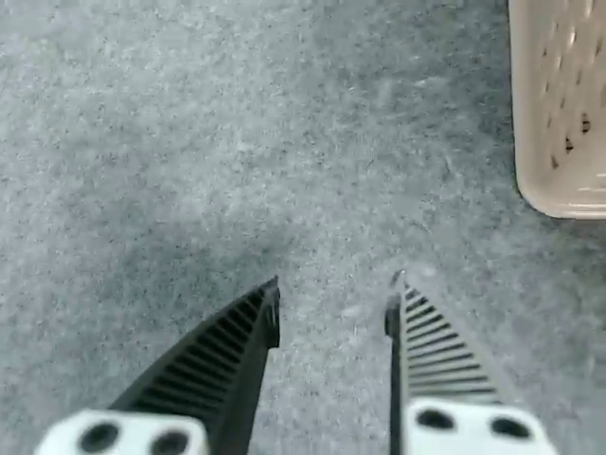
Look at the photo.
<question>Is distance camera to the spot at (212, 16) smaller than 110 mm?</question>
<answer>no</answer>
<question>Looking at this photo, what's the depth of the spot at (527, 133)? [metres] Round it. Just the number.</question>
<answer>0.19</answer>
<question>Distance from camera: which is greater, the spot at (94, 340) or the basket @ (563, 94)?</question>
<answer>spot at (94, 340)</answer>
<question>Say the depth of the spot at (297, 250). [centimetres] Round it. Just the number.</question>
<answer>21</answer>
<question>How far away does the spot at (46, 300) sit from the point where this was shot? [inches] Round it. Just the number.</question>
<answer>9</answer>
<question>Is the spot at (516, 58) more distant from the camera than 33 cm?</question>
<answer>no</answer>
